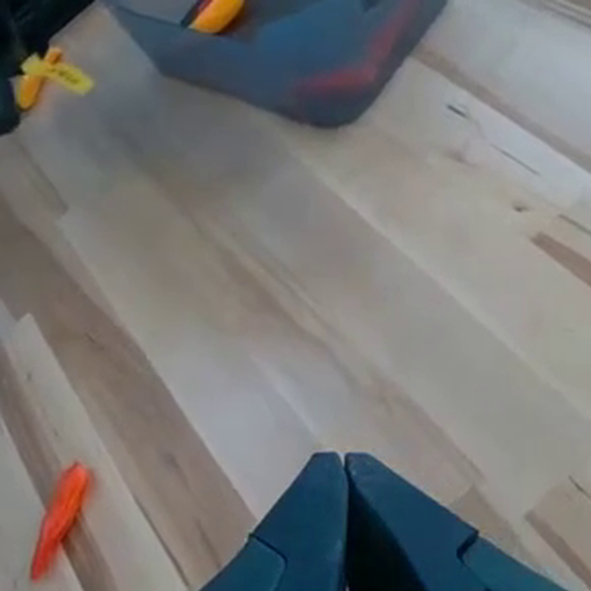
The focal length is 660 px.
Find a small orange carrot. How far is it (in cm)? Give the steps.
Location: (70, 488)
Edge pixels: (35, 580), (81, 465)
Span in the image = √((81 − 35)² + (580 − 465)²) = 124 px
True span ≈ 6.0 cm
Distance = focal length × true span / span in the image = 660 × 6.0 / 124 = 31.9 cm
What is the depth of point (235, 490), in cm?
30.7
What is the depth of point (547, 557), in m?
0.25
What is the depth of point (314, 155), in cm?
37.2
